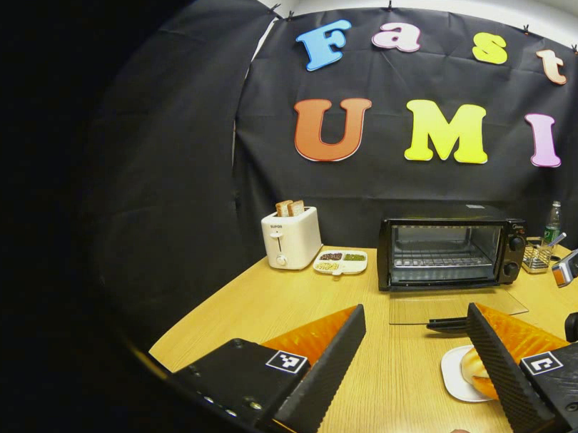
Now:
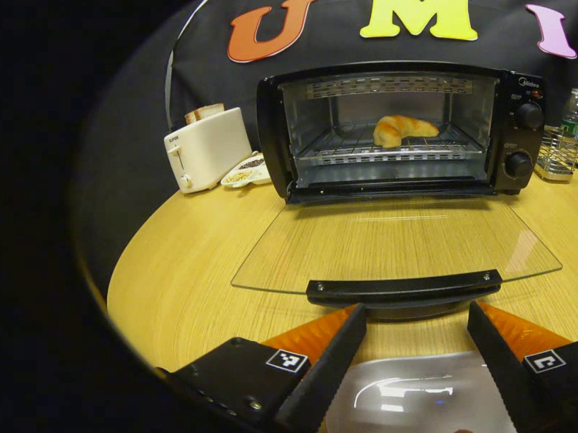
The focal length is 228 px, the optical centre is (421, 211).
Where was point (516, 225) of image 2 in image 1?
[512, 302]
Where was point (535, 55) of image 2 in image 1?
[528, 169]
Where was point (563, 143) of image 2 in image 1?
[542, 247]
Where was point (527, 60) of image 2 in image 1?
[522, 175]
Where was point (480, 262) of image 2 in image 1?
hidden
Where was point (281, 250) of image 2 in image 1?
[388, 315]
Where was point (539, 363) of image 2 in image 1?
on the gripper
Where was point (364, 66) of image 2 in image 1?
[439, 222]
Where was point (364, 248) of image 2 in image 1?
[436, 314]
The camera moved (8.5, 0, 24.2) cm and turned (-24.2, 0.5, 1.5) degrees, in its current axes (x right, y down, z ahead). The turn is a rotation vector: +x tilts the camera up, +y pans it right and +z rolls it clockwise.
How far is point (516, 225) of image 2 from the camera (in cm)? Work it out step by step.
Same point in image 1: (512, 302)
Lens distortion: too large to triangulate
Depth by eye: about 25.2 cm
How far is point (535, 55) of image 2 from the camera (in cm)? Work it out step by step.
Same point in image 1: (528, 169)
Lens distortion: too large to triangulate
Depth by eye: about 47.5 cm
